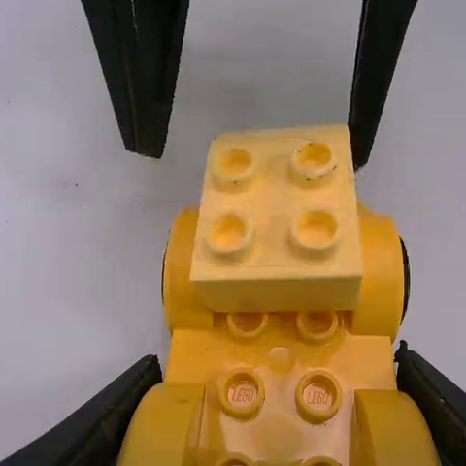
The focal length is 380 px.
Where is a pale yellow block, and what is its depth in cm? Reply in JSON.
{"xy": [276, 247], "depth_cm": 7.2}
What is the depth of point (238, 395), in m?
0.08
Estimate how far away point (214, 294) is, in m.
0.08
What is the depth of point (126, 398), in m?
0.07
